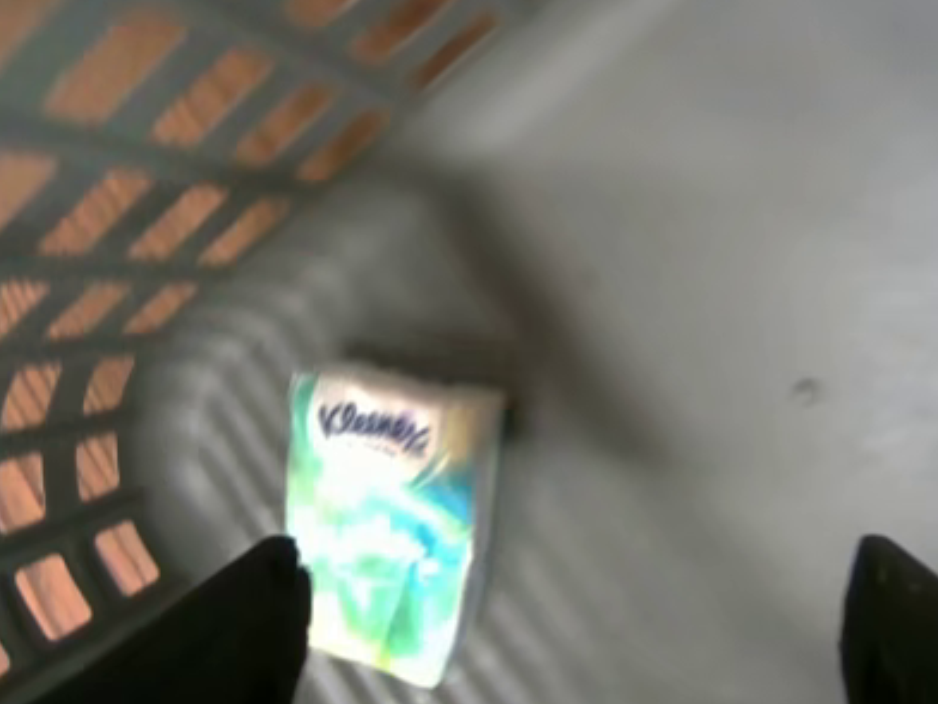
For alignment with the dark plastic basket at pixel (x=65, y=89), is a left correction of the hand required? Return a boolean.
true
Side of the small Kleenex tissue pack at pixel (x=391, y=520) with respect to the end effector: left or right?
Going by the photo, left.
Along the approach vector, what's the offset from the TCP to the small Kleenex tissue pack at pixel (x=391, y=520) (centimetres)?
Something like 7.9 centimetres.
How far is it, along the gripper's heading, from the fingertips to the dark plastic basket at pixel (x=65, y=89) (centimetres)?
The dark plastic basket at pixel (x=65, y=89): 5.7 centimetres.
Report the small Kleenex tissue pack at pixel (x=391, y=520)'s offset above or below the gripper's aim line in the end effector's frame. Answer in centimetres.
You'd move 6.1 centimetres down.
